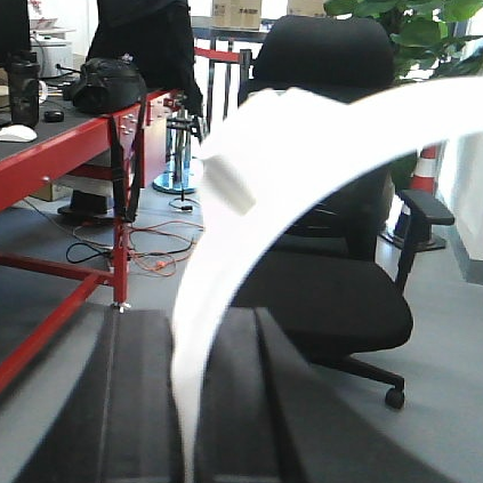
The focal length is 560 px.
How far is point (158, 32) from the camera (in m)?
2.040
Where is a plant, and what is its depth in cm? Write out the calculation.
Pixel: (417, 1)
Edge pixels: (325, 11), (476, 11)
Apparent size = 476 - 325 = 151 px
Real size ~ 65.8 cm
Depth = focal length * real size / apparent size = 560 * 65.8 / 151 = 244.0 cm
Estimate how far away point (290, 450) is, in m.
0.069
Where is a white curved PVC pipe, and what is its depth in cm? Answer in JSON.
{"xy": [297, 133], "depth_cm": 9.5}
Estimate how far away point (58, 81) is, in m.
2.219
